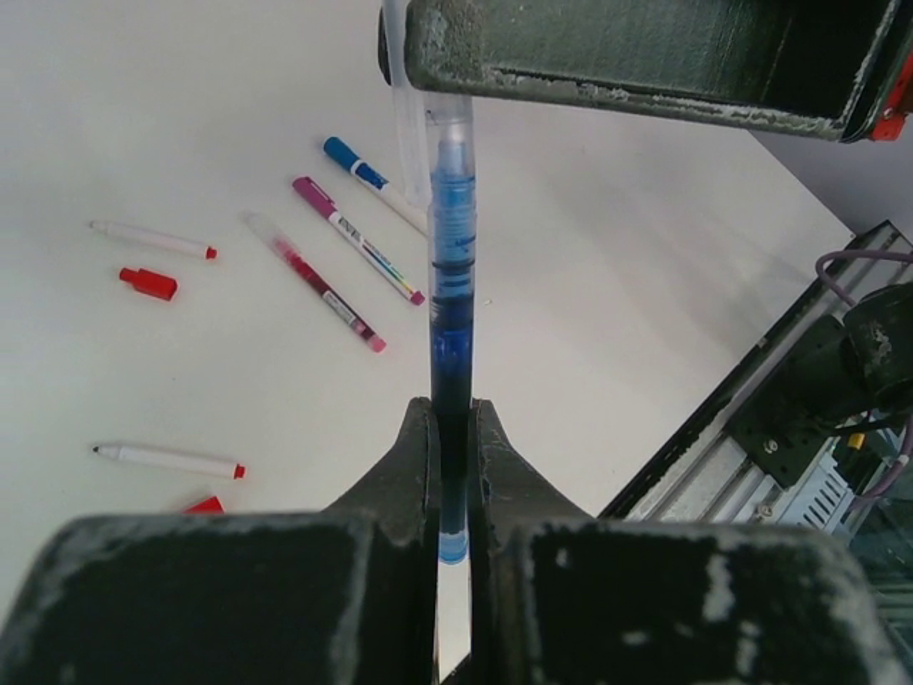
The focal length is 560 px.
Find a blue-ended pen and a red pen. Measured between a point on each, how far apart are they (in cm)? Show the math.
Blue-ended pen: pixel (337, 150), depth ~ 46.0 cm
Red pen: pixel (264, 229), depth ~ 42.1 cm
Gap in the image plane ~ 8.7 cm
Depth gap = 46.0 - 42.1 = 3.9 cm
Distance = sqrt(gap in the image plane**2 + depth gap**2) = sqrt(8.7**2 + 3.9**2) = 9.5 cm
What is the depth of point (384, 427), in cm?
38.3
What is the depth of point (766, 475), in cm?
45.4
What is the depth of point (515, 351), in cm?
43.9
